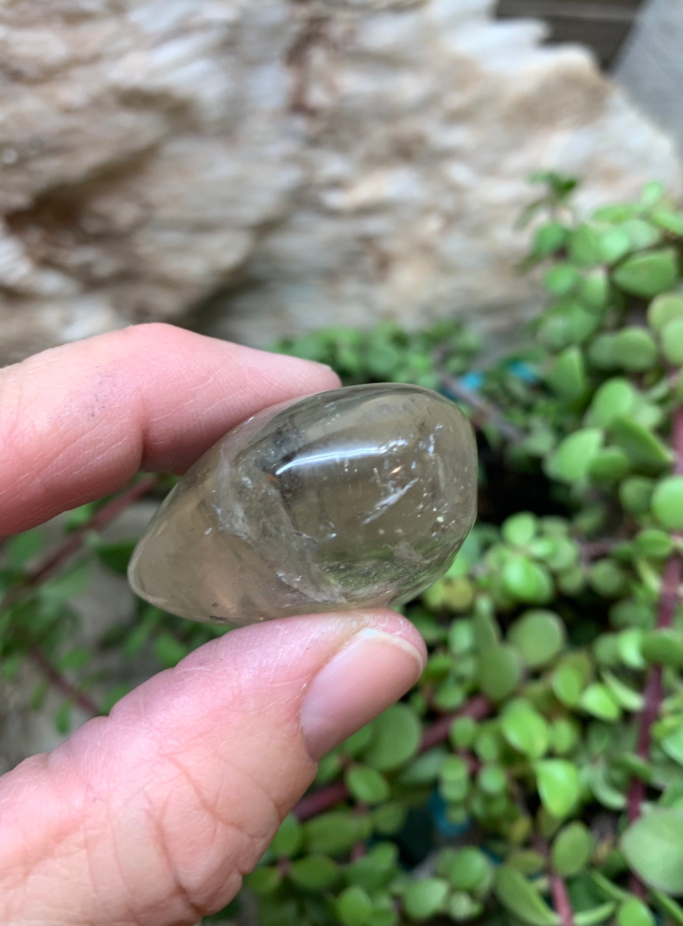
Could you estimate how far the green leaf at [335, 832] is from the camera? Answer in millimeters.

164 mm.

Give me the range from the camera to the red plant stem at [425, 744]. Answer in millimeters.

177 mm.

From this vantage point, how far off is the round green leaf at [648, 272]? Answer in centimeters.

17.5 cm.

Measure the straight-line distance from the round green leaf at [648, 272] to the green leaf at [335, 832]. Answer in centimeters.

12.2 cm.

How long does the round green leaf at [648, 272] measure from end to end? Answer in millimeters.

13 mm.

